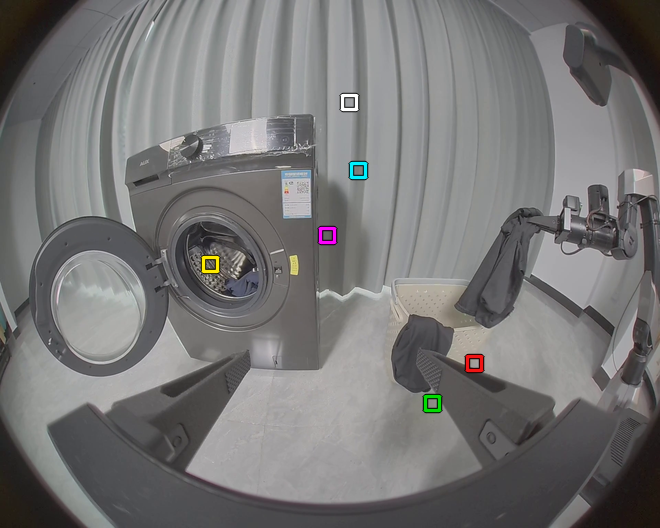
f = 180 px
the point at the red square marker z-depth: 61.9 centimeters
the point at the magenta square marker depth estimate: 104.5 centimeters
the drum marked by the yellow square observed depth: 70.0 centimeters
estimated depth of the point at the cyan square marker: 89.3 centimeters
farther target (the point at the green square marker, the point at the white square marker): The point at the white square marker
